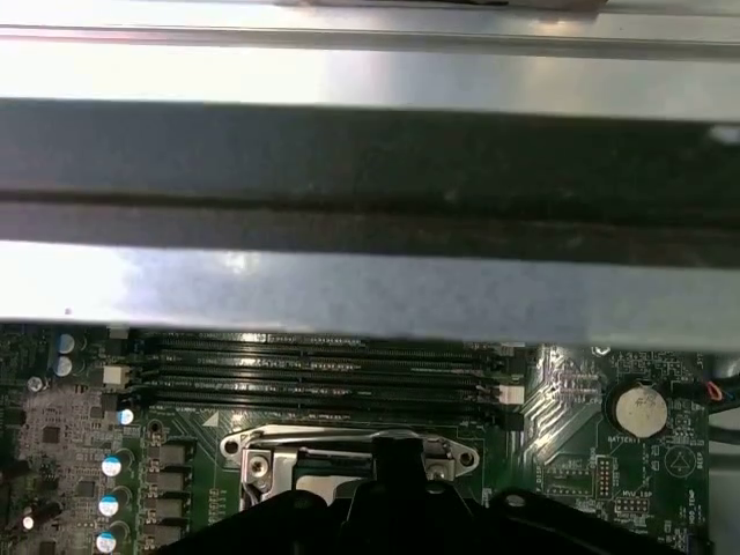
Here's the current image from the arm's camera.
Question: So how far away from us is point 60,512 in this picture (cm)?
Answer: 18.3

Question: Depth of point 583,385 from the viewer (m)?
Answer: 0.182

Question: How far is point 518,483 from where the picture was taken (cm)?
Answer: 18.0

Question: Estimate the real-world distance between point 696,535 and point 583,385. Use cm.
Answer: 7.2

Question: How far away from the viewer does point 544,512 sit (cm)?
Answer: 10.4

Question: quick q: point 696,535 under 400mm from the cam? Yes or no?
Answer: Yes.

